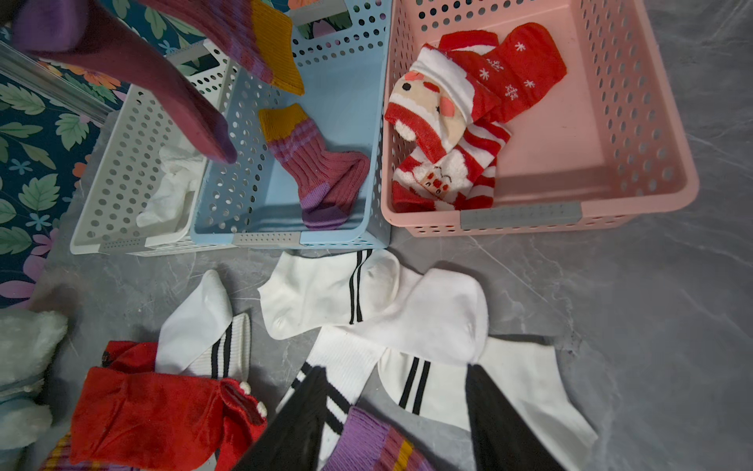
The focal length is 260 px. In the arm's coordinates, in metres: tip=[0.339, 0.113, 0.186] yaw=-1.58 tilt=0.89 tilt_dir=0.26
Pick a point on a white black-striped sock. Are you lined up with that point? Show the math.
White black-striped sock: pixel (349, 355)
Going straight down, the gripper lands at: (447, 357)
Gap right in the image ≈ -0.102 m
Gap up in the image ≈ -0.001 m
Image right, in the arm's axes = (cos(yaw), sin(yaw)) = (cos(-1.58), sin(-1.58)) = (-0.009, -1.000)
Image up, in the arm's axes = (-sin(yaw), cos(yaw)) = (1.000, -0.009)
Move = gap right × image right + gap up × image up = -0.102 × (-0.009, -1.000) + (-0.001) × (1.000, -0.009) = (0.000, 0.102) m
Goal = tip + move = (0.339, 0.113) + (0.000, 0.102) = (0.339, 0.215) m
Length of the move = √(0.000² + 0.102²) = 0.102 m
Lined up (within 0.02 m)? 0.102 ≥ 0.02, so no
